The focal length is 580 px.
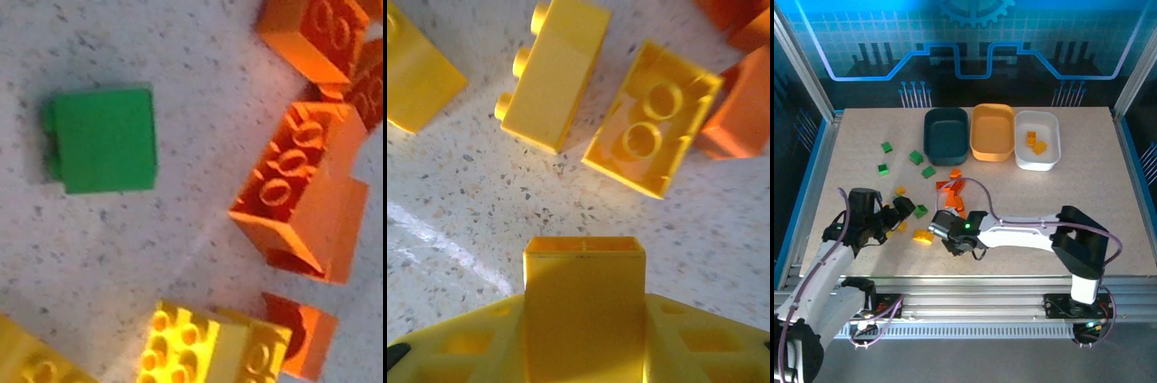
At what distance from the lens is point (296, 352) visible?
10.44 inches

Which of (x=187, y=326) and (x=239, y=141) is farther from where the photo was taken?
(x=239, y=141)

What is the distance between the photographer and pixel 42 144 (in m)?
0.185

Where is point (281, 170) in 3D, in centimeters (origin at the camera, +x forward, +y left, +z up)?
(26.0, -3.8, 0.9)

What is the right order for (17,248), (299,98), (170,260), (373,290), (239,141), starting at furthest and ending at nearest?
1. (373,290)
2. (299,98)
3. (239,141)
4. (170,260)
5. (17,248)

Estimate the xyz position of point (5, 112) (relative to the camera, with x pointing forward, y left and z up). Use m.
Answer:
(0.174, 0.058, 0.025)

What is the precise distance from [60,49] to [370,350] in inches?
11.36

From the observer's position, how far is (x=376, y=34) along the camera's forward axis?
0.326 metres

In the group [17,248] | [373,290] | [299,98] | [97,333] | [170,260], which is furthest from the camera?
[373,290]

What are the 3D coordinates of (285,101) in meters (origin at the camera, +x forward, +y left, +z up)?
(0.277, -0.042, 0.041)

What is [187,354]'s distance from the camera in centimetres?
21.9

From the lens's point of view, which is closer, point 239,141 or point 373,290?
point 239,141

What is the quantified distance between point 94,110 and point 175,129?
0.060 m

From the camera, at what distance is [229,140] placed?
0.828 ft

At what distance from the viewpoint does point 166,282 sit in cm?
23.7

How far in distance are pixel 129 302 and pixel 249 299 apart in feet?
0.251

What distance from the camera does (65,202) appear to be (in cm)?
19.5

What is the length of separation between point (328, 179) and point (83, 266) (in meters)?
0.112

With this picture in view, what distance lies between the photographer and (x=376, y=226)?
35.9 cm

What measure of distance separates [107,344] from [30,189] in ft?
0.236

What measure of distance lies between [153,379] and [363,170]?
179 mm

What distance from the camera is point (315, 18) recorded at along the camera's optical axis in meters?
0.247

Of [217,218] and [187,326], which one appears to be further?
[217,218]
